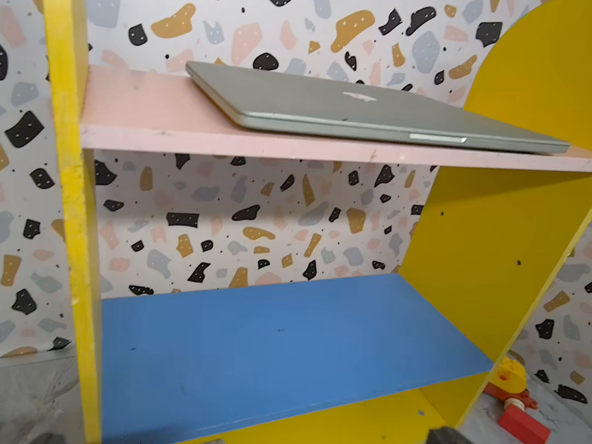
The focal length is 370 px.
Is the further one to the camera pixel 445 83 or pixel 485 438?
pixel 445 83

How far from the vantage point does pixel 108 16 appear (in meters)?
0.395

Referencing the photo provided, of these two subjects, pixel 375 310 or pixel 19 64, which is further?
pixel 375 310

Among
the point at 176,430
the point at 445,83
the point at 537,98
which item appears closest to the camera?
the point at 176,430

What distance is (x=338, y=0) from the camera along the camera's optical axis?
1.670 feet

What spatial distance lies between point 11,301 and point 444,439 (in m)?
0.588

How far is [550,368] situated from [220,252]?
68.1cm

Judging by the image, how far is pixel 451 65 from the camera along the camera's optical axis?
0.647 m

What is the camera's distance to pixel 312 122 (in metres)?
0.233

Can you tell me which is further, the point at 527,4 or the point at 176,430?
the point at 527,4

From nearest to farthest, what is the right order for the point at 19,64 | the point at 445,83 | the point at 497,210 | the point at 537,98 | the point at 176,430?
the point at 176,430
the point at 19,64
the point at 537,98
the point at 497,210
the point at 445,83

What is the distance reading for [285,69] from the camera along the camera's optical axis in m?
0.513

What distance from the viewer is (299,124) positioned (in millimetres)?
230

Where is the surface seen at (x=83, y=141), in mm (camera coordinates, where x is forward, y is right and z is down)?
(182, -112, -40)

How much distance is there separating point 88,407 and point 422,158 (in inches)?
12.11

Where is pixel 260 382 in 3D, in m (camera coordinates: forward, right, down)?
(0.392, -0.040, 0.165)

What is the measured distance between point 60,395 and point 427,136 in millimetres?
538

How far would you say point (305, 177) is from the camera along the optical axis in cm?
62.7

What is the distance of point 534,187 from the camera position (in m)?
0.465

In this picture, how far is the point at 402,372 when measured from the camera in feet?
1.503

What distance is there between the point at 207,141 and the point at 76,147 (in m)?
0.070

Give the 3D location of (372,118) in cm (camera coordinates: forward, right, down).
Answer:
(26.9, 5.1, -6.7)

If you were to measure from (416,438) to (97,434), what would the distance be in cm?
44.6
